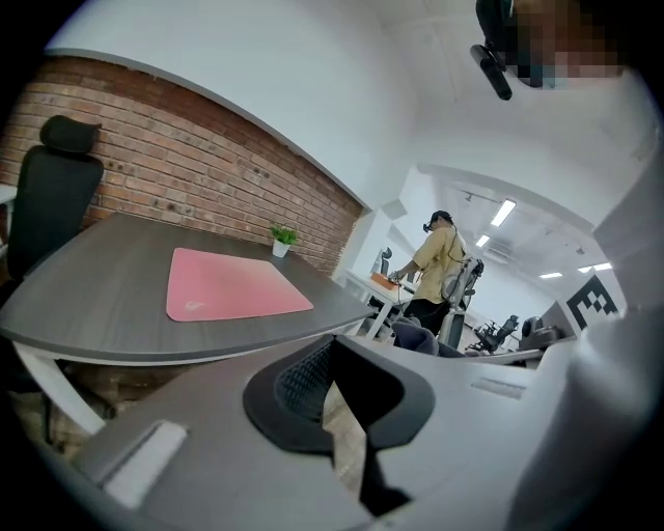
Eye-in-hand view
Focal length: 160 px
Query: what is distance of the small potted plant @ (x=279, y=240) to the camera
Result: About 37.4 in.
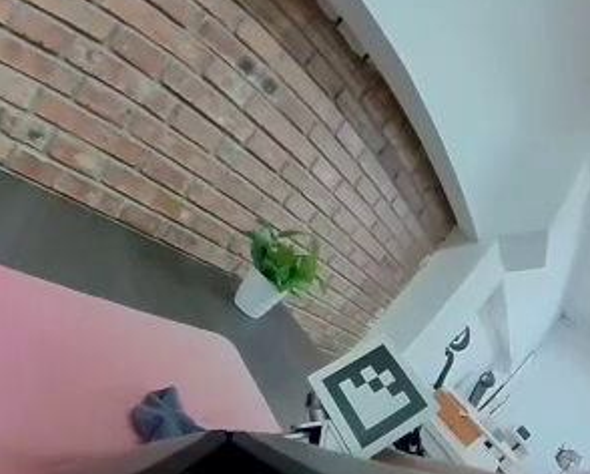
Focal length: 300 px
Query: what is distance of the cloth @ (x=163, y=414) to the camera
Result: About 9.1 in.
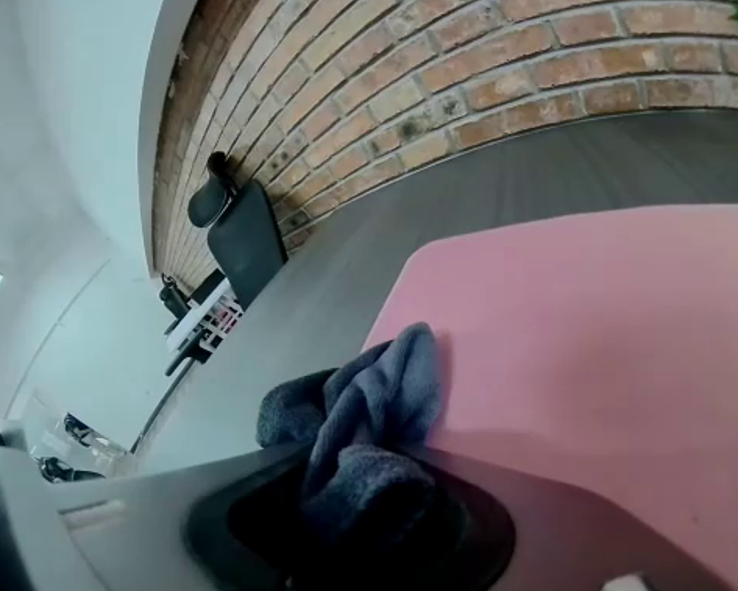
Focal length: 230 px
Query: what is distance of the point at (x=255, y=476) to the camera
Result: About 2.1 in.
